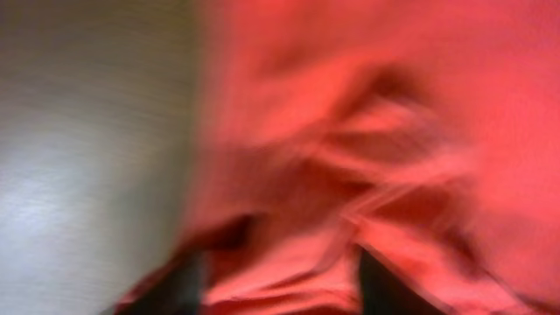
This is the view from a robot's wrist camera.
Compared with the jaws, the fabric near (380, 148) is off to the right.
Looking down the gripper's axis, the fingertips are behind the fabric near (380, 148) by 8 cm.
